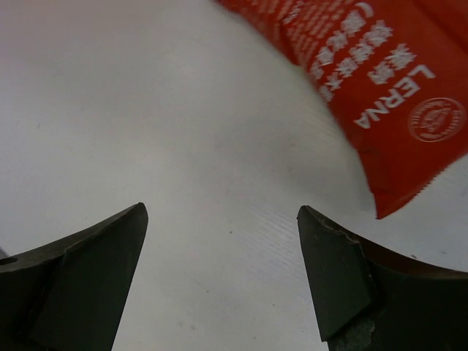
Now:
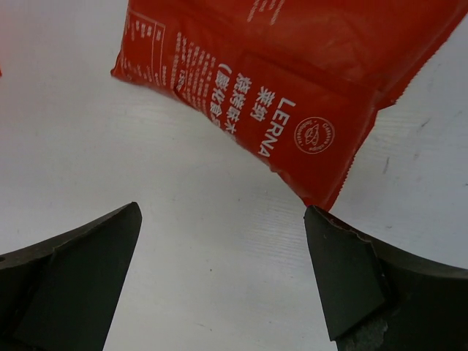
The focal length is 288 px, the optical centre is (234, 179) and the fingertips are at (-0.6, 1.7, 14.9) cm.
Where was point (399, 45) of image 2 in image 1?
out of view
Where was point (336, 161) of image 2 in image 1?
[443, 159]
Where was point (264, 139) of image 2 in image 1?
[371, 107]
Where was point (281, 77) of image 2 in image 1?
[434, 38]
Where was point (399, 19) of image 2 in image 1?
out of view
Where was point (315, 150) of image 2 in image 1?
[427, 137]
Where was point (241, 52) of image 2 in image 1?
out of view
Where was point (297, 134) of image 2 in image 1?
[416, 113]
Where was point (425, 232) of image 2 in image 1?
out of view
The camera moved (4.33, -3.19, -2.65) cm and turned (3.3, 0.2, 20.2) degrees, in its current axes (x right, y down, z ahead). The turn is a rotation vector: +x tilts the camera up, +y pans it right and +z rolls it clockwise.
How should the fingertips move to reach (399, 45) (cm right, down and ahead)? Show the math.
Same point in image 1: out of view, so can't triangulate
Depth by eye ≈ 16.2 cm
Right of the camera ≈ 9.5 cm
Down from the camera ≈ -7.7 cm
Offset = (right, down, depth) - fingertips = (9.5, -7.7, 16.2) - (-0.6, 1.7, 14.9) = (10.1, -9.4, 1.3) cm
Between the fingers? no
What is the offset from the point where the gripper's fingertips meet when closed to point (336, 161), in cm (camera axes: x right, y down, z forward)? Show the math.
Same point in image 1: (443, 159)
Lens distortion: small
Without the rotation = (443, 159) rotated by (-3.3, -0.2, -20.2) degrees = (423, 105)
Parallax in x = 423 - 336 = 87 px
Pixels from centre = 423 - 234 = 189 px
Depth = (focal length × move right - pixels from centre × move ahead) / parallax = (288 × 4.33 - 189 × (-2.65)) / 87 = (1247.04 - (-500.85)) / 87 = 1747.89 / 87 = 20.1 cm
Right of the camera = (x - centre x) × depth / focal length = (336 - 234) × 20.1 / 288 = 7.1 cm
Down from the camera = (y - centre y) × depth / focal length = (161 - 179) × 20.1 / 288 = -1.3 cm
Offset = (right, down, depth) - fingertips = (7.1, -1.3, 20.1) - (-0.6, 1.7, 14.9) = (7.7, -3.0, 5.2) cm
Between the fingers? no
